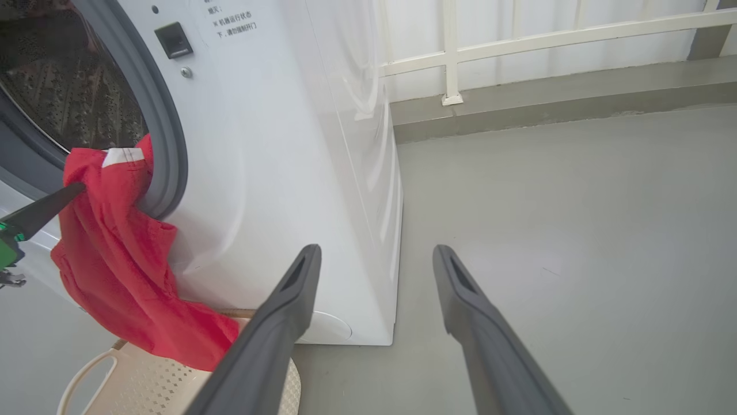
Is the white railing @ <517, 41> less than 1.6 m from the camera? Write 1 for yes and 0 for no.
1

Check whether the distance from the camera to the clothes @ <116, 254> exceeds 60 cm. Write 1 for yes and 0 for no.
0

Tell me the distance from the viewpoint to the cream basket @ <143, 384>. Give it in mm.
about 424 mm

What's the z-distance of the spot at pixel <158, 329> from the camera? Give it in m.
about 0.352 m

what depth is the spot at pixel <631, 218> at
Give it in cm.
about 53.5 cm

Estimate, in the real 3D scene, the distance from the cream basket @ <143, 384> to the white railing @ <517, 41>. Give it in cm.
about 121.8 cm

